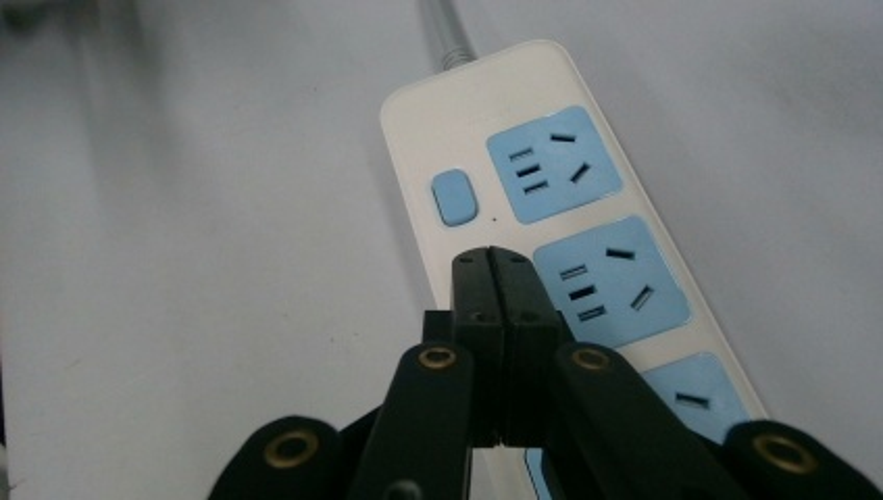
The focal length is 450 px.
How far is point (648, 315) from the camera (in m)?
0.122
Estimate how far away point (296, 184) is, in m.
0.191
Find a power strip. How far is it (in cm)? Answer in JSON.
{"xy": [519, 182], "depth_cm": 14.1}
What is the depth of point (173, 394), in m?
0.169
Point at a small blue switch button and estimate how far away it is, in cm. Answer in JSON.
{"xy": [452, 186], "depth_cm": 14.4}
